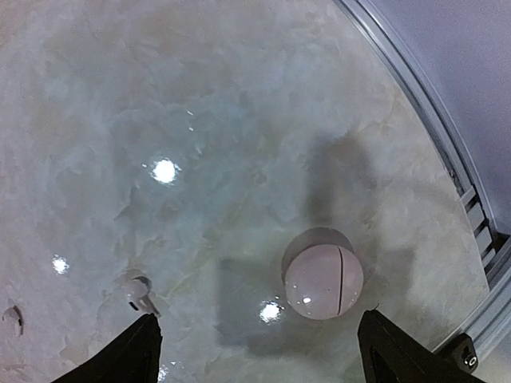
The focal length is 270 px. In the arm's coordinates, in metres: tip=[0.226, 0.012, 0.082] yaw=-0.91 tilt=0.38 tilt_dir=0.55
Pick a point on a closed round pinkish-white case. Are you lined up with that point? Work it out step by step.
Closed round pinkish-white case: pixel (323, 281)
Where the gripper would land: (253, 267)
Offset right in the image ≈ 0.042 m
Offset up in the image ≈ -0.006 m
Image right, in the arm's axes = (cos(yaw), sin(yaw)) = (cos(-0.91), sin(-0.91)) = (0.614, -0.790)
Image up, in the arm's axes = (-sin(yaw), cos(yaw)) = (0.790, 0.614)
Move = offset right × image right + offset up × image up = 0.042 × (0.614, -0.790) + (-0.006) × (0.790, 0.614) = (0.021, -0.037) m
New position = tip + move = (0.226, 0.012) + (0.021, -0.037) = (0.247, -0.025) m
Length of the move = √(0.021² + (-0.037)²) = 0.043 m
Lined up (within 0.02 m)? 0.043 ≥ 0.02, so no
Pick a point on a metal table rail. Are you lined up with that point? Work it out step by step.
Metal table rail: pixel (447, 153)
Where the gripper would land: (253, 267)
Offset right in the image ≈ 0.152 m
Offset up in the image ≈ 0.073 m
Image right, in the arm's axes = (cos(yaw), sin(yaw)) = (cos(-0.91), sin(-0.91)) = (0.614, -0.790)
Image up, in the arm's axes = (-sin(yaw), cos(yaw)) = (0.790, 0.614)
Move = offset right × image right + offset up × image up = 0.152 × (0.614, -0.790) + 0.073 × (0.790, 0.614) = (0.151, -0.075) m
New position = tip + move = (0.226, 0.012) + (0.151, -0.075) = (0.377, -0.063) m
Length of the move = √(0.151² + (-0.075)²) = 0.169 m
Lined up (within 0.02 m)? 0.169 ≥ 0.02, so no
